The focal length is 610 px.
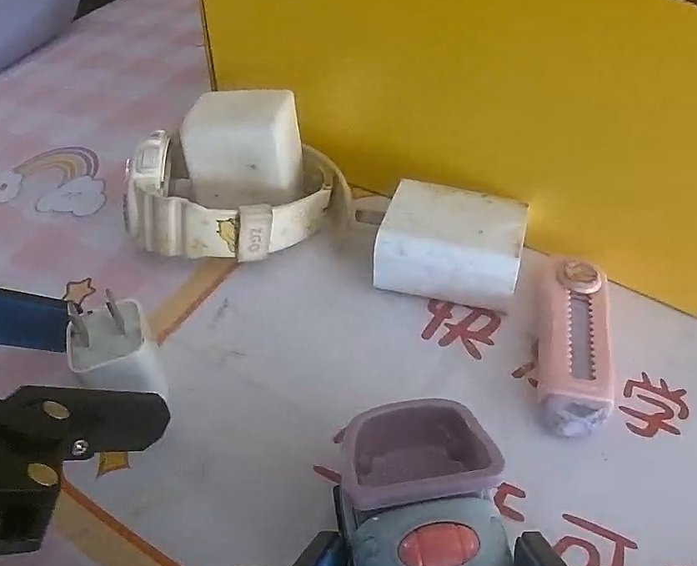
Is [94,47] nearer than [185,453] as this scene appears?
No

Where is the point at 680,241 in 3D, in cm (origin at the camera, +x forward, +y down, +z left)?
(20.2, -1.9, -11.8)

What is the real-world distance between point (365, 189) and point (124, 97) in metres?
0.193

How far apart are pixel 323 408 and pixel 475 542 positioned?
91mm

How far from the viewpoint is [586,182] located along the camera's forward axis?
21.1 cm

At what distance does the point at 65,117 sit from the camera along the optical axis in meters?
0.359

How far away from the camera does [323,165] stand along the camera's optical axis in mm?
255

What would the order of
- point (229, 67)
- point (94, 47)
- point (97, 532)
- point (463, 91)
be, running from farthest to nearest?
point (94, 47) → point (229, 67) → point (463, 91) → point (97, 532)

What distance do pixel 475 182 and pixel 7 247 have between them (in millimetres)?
217

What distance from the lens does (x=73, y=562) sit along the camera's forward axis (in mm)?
162

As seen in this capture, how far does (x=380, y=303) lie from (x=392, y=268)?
0.63 inches

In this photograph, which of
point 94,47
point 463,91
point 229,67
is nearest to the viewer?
point 463,91

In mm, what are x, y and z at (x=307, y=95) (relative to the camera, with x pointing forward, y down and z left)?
(257, -80, 19)

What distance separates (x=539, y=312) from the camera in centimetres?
21.3

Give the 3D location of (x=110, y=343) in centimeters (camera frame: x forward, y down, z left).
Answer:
(18.4, 1.6, 7.4)

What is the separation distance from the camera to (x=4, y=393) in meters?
0.210

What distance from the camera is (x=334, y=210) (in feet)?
0.827

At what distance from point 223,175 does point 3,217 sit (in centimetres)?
13.8

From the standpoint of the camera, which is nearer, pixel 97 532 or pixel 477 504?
pixel 477 504

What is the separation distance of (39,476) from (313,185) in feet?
0.556

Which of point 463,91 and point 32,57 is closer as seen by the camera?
point 463,91

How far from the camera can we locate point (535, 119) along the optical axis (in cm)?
20.6

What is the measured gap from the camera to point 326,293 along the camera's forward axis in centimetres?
23.4
